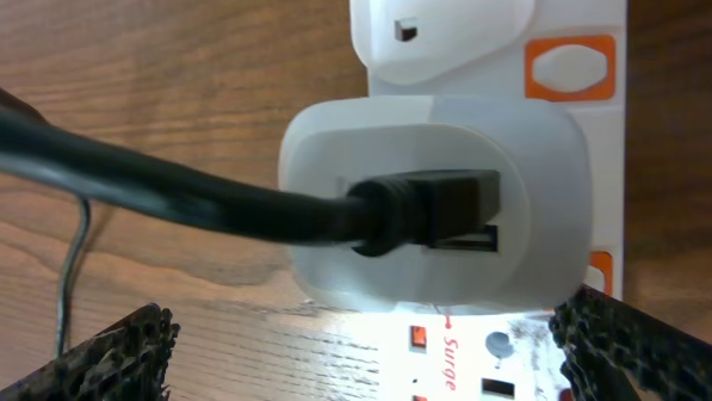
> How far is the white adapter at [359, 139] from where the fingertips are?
Roughly 47 mm.
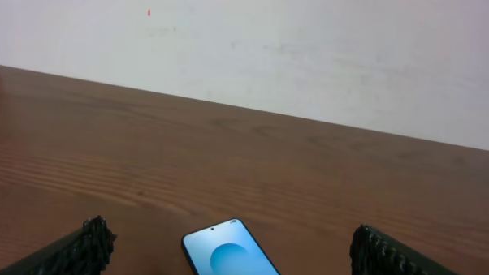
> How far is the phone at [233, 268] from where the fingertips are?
Roughly 184 mm.
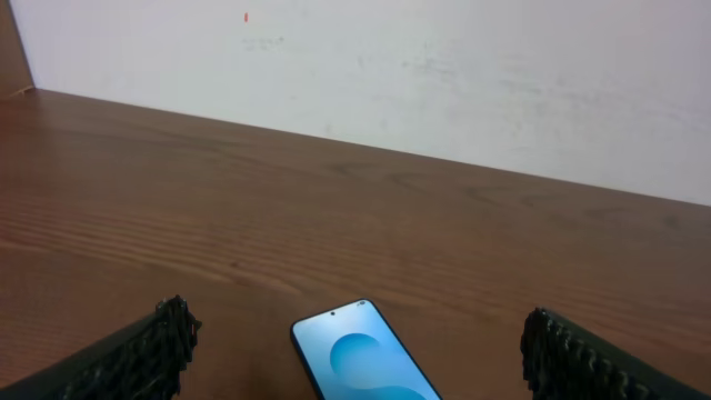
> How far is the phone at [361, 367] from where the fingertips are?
Roughly 184 mm.
